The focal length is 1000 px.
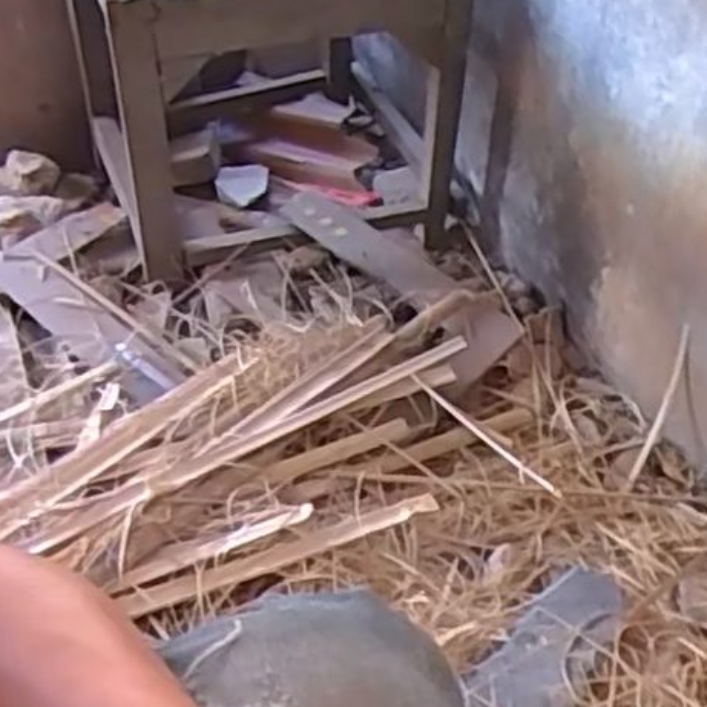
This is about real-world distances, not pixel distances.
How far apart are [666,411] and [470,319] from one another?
26.0cm

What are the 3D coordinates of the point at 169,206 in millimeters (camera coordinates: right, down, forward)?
(-273, -219, 1502)

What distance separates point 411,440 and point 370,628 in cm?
72.4

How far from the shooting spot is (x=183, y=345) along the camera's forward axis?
1256mm

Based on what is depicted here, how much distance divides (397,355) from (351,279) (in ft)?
0.738

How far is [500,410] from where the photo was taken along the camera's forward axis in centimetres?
116.6

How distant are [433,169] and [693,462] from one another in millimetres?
504

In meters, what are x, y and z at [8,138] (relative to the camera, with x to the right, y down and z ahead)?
(-0.599, -0.374, 1.769)

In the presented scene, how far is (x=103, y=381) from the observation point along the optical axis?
120.5 centimetres

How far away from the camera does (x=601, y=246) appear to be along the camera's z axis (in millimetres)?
1171

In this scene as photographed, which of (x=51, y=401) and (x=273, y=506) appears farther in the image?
(x=51, y=401)

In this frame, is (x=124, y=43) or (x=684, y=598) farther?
(x=124, y=43)

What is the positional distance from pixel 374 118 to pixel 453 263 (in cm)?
39.4

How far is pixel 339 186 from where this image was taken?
1.578 metres

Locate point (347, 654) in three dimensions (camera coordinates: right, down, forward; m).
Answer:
(-0.002, 0.115, 0.389)

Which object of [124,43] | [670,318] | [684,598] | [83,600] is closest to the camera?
[83,600]

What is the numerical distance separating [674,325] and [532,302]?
0.264 meters

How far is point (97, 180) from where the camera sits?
1.592 meters

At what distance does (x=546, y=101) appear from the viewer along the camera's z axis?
1169mm

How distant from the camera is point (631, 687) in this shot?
866 mm

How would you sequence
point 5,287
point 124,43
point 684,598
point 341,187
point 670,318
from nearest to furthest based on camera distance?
point 684,598, point 670,318, point 124,43, point 5,287, point 341,187

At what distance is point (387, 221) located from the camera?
1409mm
